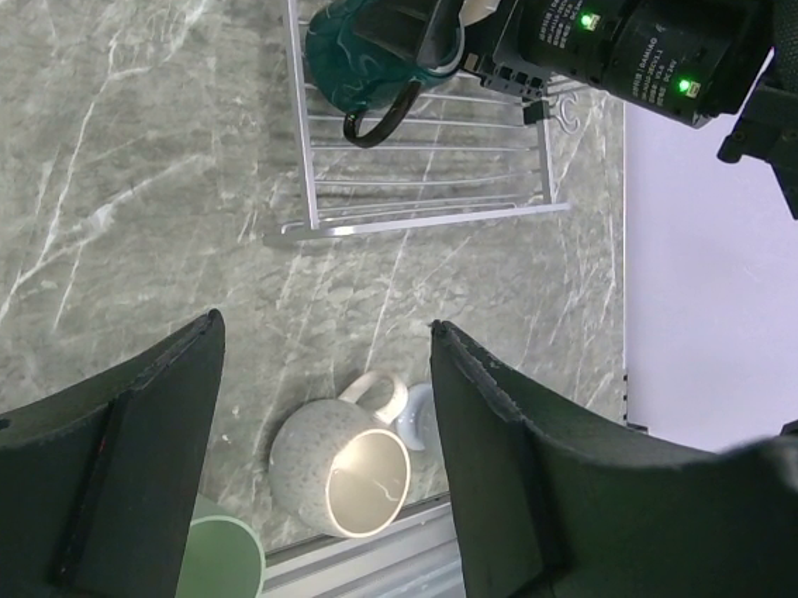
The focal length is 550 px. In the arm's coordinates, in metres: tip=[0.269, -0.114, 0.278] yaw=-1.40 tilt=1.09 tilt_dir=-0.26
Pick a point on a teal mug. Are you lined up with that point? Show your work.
Teal mug: pixel (361, 78)
Going straight down, the gripper lands at: (88, 306)
Error right in the image ≈ 0.147 m
Error up in the image ≈ 0.159 m
Image right, in the arm's axes = (cos(yaw), sin(yaw)) = (cos(-1.40), sin(-1.40)) = (0.170, -0.985)
Image up, in the arm's axes = (-sin(yaw), cos(yaw)) = (0.985, 0.170)
Move = error right · image right + error up · image up = 0.147 · (0.170, -0.985) + 0.159 · (0.985, 0.170) = (0.182, -0.118) m
New position = tip + move = (0.269, -0.114) + (0.182, -0.118) = (0.451, -0.232) m
Distance to move = √(0.182² + (-0.118)²) = 0.217 m
Lined up (within 0.02 m)? 0.217 ≥ 0.02, so no
